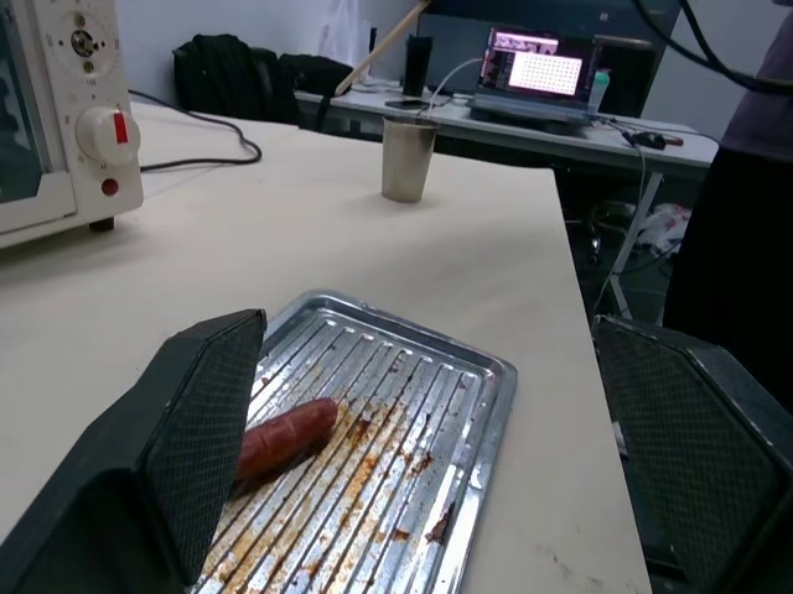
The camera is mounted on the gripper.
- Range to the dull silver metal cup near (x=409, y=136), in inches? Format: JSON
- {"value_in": 20}
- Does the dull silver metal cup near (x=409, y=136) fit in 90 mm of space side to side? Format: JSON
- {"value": true}
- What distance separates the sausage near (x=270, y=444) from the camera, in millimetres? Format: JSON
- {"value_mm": 201}
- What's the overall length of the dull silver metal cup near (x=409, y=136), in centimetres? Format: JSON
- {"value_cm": 9}
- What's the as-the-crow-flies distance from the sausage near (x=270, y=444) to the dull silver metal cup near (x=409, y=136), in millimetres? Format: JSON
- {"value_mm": 394}
